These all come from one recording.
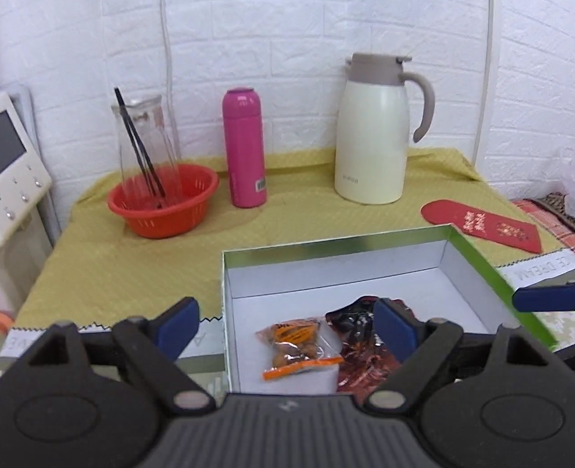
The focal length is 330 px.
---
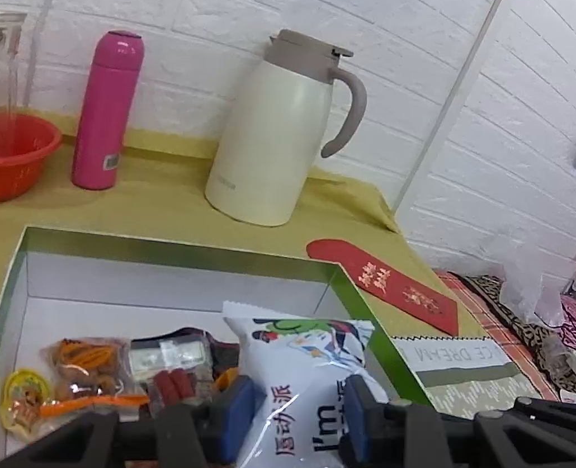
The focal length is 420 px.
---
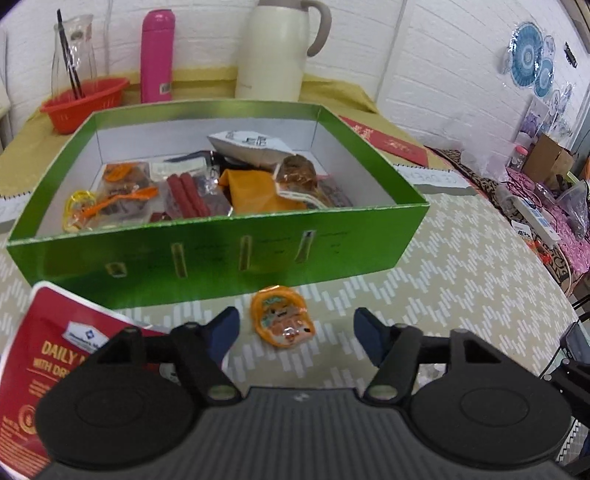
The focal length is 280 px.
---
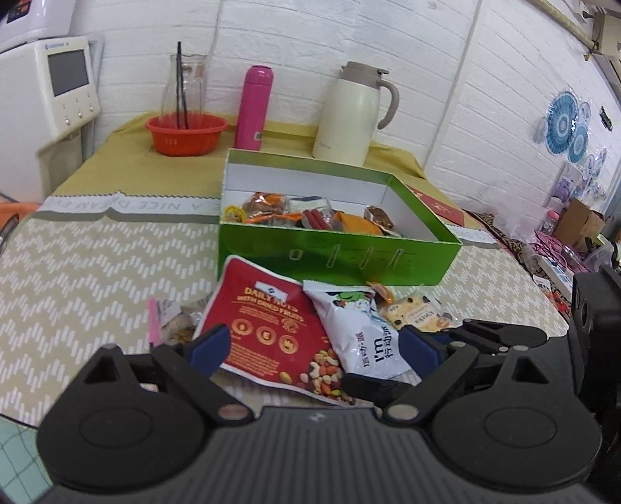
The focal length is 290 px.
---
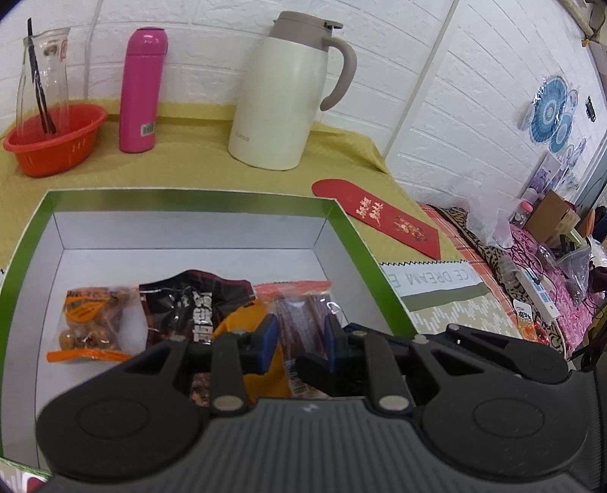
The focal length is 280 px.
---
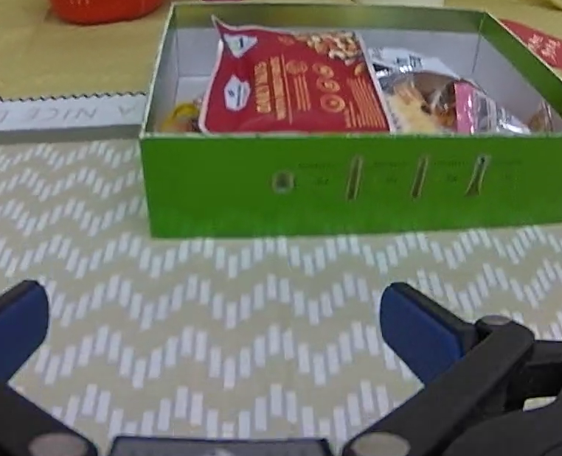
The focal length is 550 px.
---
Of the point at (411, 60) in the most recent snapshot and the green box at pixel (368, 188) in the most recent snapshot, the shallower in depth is the green box at pixel (368, 188) in the most recent snapshot.
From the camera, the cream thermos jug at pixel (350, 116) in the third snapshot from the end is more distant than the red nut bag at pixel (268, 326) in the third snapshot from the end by 38.4 cm.
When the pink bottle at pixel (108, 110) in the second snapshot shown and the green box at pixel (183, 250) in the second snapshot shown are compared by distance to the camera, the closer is the green box.
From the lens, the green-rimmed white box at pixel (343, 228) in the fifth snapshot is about 26.4 cm away.
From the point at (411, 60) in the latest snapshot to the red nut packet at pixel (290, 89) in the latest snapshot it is 11.7 cm.
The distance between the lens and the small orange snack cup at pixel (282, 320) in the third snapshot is 15.8 cm.
